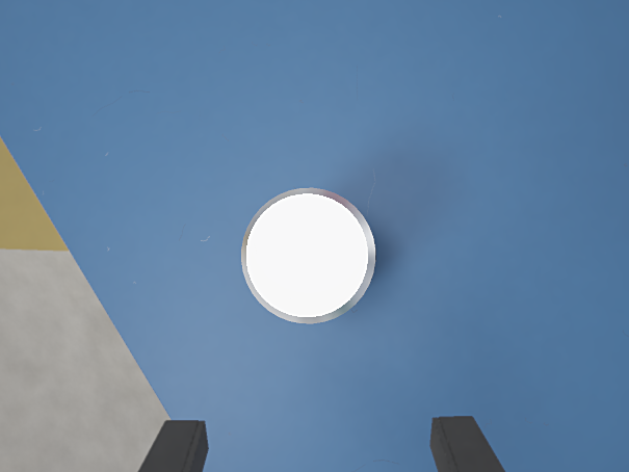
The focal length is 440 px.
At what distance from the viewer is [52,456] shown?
0.632 metres

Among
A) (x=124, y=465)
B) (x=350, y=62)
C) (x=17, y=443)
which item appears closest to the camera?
(x=350, y=62)

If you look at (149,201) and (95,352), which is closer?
(149,201)

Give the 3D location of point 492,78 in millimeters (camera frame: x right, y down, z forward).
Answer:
(135, -120, 337)

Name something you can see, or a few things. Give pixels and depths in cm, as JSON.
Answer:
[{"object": "can", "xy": [308, 256], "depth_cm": 23.6}]

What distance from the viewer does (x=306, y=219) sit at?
0.237m

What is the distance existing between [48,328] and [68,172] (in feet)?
1.728

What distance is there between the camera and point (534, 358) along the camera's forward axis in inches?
12.66

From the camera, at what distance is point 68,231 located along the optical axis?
37.5 cm

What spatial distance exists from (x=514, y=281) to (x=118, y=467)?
70.9cm

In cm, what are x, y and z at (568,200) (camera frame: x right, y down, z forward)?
(18.5, -2.6, 32.5)

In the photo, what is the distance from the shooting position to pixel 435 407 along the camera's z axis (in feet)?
1.078

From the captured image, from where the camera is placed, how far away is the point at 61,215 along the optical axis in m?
0.377

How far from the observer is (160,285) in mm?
362

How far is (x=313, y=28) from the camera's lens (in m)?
0.357

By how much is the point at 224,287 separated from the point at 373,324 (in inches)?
4.81

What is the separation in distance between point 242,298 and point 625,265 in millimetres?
282
